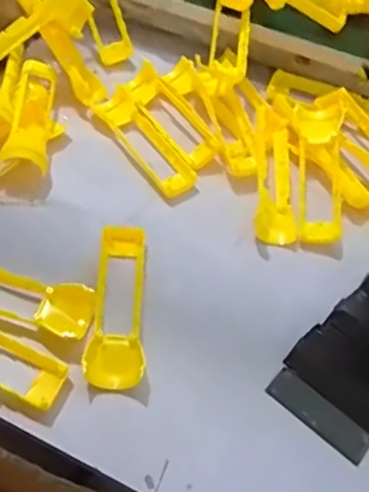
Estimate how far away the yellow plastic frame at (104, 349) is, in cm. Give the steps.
Edge pixels: (114, 226), (113, 392)
Physical span ≈ 15.3 cm
Apparent span = √((114 - 113)² + (392 - 226)²) = 166 px
Focal length ≈ 560 px
Distance = focal length × physical span / apparent span = 560 × 15.3 / 166 = 51.6 cm
